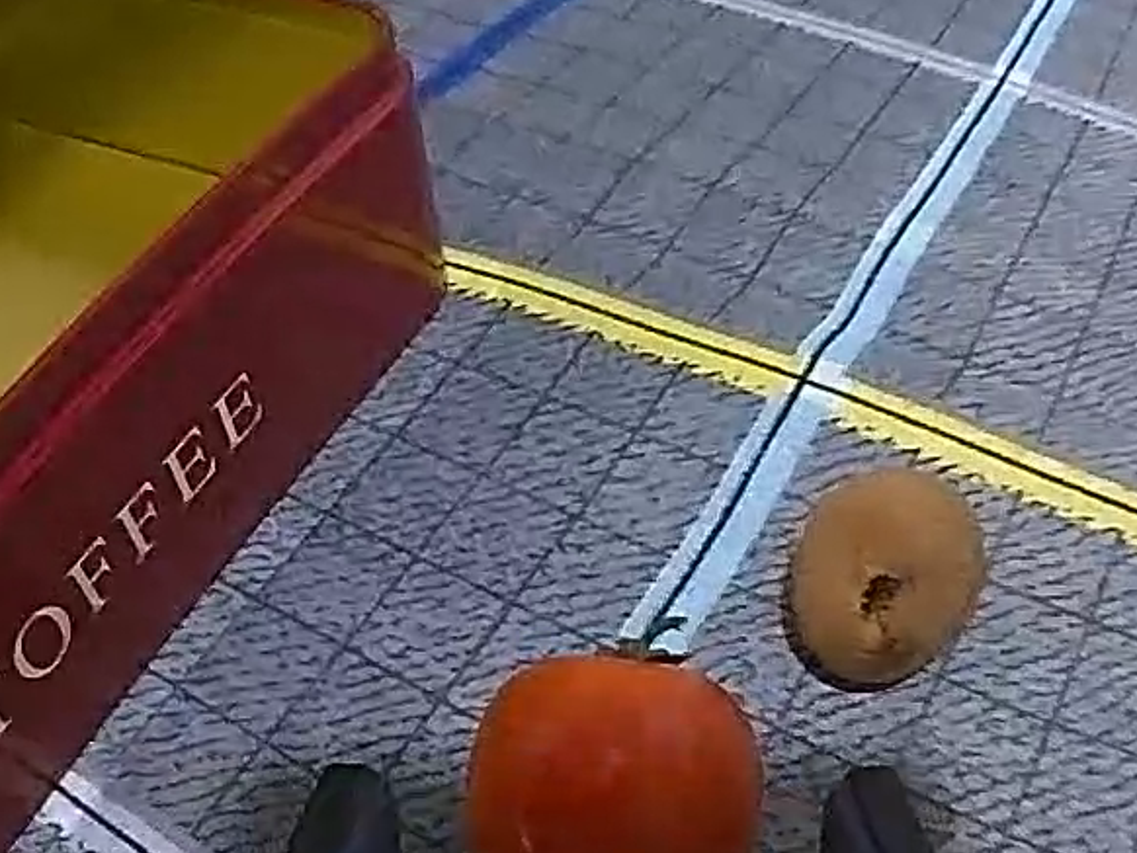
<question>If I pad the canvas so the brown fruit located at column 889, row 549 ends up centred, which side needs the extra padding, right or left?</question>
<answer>Right.</answer>
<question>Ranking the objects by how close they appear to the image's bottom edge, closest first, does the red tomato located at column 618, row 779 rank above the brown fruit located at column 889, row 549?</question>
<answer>Yes.</answer>
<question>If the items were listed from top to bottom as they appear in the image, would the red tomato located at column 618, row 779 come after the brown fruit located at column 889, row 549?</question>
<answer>Yes.</answer>
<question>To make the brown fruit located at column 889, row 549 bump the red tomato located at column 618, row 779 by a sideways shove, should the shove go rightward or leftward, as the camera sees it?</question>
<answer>Leftward.</answer>
